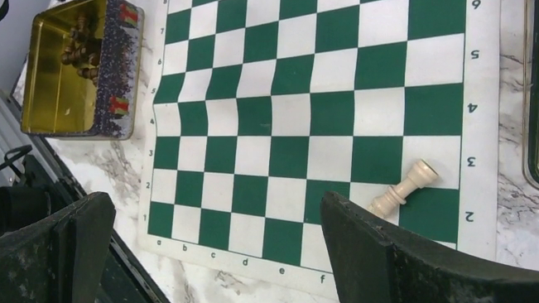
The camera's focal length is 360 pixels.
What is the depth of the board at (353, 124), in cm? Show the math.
Physical size ≈ 32.9 cm
Edges: (148, 121), (497, 127)
Size in pixels = √((497 - 148)² + (127 - 121)²) = 349 px
Depth = focal length × physical size / size in pixels = 360 × 32.9 / 349 = 33.9 cm
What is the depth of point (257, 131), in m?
0.339
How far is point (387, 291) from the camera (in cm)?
8.6
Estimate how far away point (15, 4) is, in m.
0.601
